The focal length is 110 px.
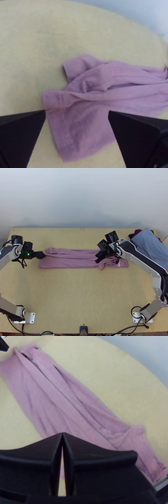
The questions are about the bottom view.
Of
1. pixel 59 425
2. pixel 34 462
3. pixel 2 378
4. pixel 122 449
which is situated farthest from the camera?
pixel 2 378

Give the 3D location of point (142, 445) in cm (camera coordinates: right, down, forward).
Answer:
(12.8, 5.7, 20.4)

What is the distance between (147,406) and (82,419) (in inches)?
6.96

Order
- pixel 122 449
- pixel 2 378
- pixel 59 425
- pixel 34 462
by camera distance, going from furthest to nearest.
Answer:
pixel 2 378 → pixel 59 425 → pixel 122 449 → pixel 34 462

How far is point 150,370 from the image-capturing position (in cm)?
27.8

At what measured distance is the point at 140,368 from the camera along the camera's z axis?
0.28 metres

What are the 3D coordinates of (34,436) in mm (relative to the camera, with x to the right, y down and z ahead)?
(-107, 40, 217)

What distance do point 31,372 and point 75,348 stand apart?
167 mm

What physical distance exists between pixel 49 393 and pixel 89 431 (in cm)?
13.3

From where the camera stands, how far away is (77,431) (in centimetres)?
21.9

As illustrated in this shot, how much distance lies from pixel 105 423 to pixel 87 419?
0.04 metres

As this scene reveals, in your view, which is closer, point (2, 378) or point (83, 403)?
point (83, 403)

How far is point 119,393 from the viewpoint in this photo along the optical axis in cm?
25.0

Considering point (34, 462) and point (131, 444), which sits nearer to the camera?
point (34, 462)

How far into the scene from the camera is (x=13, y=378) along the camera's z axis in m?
0.26

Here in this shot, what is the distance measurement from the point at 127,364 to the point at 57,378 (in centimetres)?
21.7

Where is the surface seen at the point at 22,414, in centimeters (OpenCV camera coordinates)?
(-15.0, -1.1, 23.0)

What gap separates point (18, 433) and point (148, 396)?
0.34 m

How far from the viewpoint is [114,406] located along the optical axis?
0.789ft

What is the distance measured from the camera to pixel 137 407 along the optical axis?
0.24 metres

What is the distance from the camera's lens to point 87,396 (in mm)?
244

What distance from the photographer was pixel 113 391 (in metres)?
0.25
